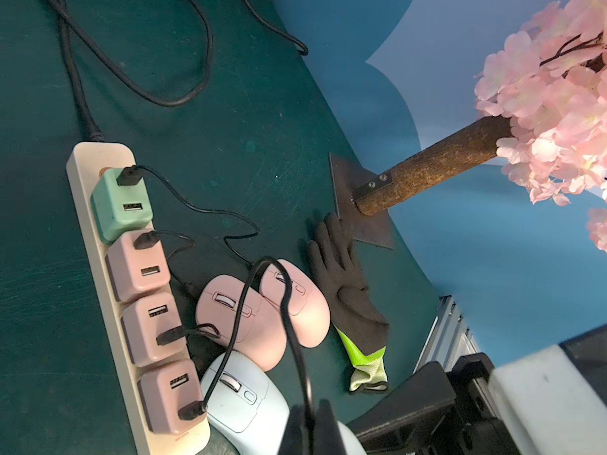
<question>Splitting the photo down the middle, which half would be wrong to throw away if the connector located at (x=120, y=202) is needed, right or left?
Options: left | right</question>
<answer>left</answer>
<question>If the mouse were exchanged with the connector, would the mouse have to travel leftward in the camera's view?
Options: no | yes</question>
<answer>yes</answer>
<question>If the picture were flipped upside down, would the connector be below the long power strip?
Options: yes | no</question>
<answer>yes</answer>
